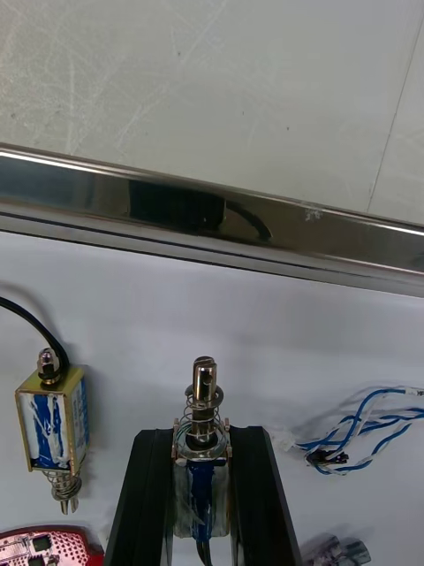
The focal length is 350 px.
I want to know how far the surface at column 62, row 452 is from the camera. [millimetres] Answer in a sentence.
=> The camera is separated from the surface at column 62, row 452 by 104 mm.
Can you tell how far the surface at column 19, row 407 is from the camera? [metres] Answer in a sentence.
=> Looking through the camera, the surface at column 19, row 407 is about 0.101 m away.
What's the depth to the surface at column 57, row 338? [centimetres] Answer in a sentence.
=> The camera is separated from the surface at column 57, row 338 by 11.1 cm.
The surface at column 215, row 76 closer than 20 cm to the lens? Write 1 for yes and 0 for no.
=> 1
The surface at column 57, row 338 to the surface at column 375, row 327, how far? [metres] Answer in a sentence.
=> From the surface at column 57, row 338 to the surface at column 375, row 327 it is 0.107 m.
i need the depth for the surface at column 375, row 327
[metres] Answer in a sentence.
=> The depth of the surface at column 375, row 327 is 0.120 m.
